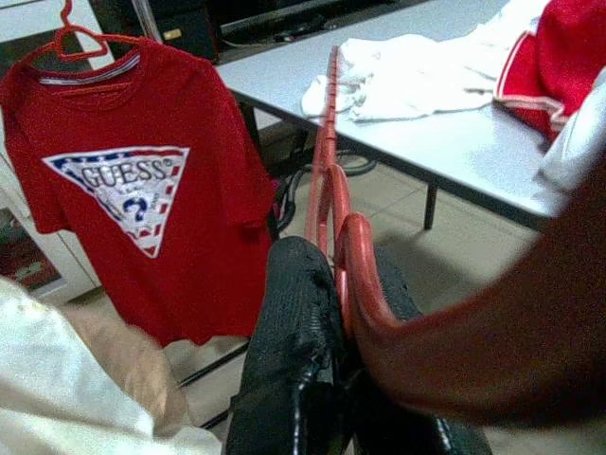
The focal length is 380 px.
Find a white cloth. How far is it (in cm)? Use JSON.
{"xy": [407, 76], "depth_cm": 51.2}
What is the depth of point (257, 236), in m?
0.720
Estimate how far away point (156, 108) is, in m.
0.576
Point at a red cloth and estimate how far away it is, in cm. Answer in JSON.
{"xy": [146, 166], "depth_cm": 63.3}
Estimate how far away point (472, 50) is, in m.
0.575
